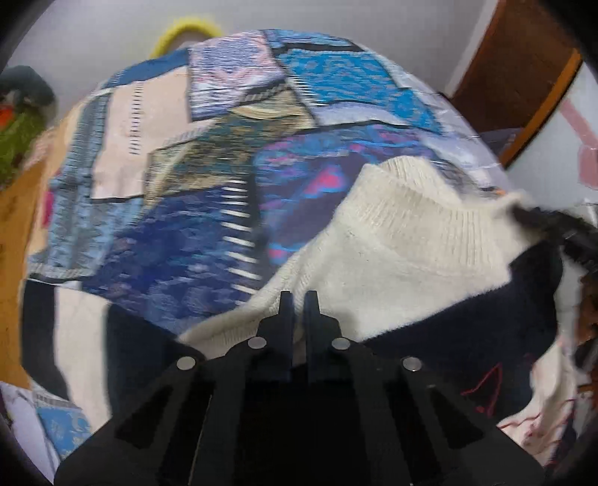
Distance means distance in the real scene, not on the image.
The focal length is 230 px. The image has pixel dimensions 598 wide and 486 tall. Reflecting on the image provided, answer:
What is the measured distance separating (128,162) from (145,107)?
116 mm

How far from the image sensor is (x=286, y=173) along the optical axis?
0.173 meters

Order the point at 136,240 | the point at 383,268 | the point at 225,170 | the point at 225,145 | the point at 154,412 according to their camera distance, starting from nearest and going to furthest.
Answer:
the point at 154,412 < the point at 383,268 < the point at 136,240 < the point at 225,170 < the point at 225,145

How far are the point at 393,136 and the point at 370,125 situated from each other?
0.027 meters

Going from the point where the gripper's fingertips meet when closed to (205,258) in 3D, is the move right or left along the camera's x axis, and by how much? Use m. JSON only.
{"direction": "left", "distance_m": 0.058}

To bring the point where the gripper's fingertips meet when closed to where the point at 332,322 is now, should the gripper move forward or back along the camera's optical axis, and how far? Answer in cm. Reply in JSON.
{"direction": "back", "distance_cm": 3.6}

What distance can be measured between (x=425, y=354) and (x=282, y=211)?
0.402 feet

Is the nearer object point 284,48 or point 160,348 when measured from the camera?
point 160,348

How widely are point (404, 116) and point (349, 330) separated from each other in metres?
0.353

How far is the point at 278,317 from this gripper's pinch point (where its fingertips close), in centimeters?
3.4

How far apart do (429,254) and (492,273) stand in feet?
0.163

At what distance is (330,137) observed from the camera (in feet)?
0.679

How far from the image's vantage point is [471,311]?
10.2 cm

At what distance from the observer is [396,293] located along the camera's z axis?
112mm

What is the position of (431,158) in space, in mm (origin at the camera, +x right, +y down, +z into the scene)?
(140, -87, 204)

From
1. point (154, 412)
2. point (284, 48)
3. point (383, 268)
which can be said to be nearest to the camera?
point (154, 412)

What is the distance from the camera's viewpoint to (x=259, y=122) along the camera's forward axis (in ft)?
0.854

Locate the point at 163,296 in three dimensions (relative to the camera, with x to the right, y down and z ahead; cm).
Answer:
(-8.7, 3.5, 12.5)

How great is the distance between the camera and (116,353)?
0.087m

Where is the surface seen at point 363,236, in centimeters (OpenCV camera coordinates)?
(3.5, -0.3, 12.3)

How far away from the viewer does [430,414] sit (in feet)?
0.136

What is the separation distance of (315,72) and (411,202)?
35.4cm

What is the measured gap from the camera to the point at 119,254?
14.4 centimetres

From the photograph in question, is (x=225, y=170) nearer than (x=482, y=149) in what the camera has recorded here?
Yes

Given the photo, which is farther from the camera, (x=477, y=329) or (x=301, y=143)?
(x=301, y=143)

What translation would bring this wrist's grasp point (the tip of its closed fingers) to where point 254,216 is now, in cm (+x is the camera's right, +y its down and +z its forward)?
(-2.9, -5.1, 1.6)

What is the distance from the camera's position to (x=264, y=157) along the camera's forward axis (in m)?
0.200
